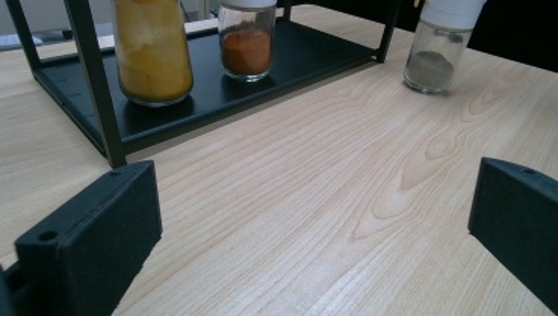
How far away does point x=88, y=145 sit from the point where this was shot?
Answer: It's roughly 273 mm from the lens.
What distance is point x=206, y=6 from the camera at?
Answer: It's roughly 1780 mm from the lens.
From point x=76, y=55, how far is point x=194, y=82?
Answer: They're about 145 mm apart.
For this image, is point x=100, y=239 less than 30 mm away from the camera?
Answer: No.
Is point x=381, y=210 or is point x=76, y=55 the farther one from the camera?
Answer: Point x=76, y=55 is further away.
